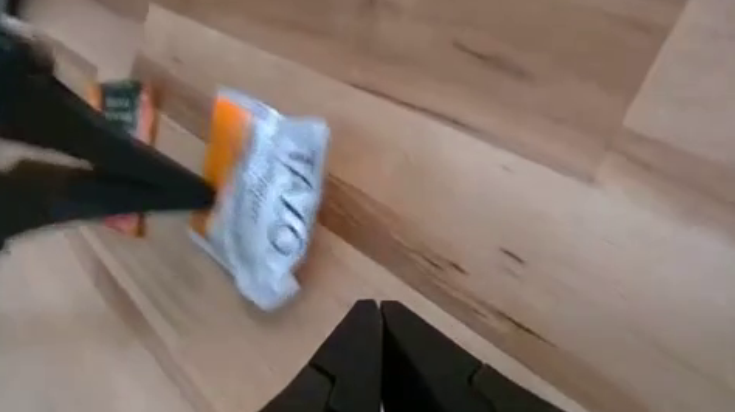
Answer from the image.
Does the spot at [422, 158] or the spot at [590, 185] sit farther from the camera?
The spot at [422, 158]
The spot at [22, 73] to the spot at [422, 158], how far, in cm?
13 centimetres
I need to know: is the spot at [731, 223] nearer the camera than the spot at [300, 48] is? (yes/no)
Yes
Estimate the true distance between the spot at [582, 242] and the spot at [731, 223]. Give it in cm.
3 centimetres
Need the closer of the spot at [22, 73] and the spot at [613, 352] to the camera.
The spot at [613, 352]
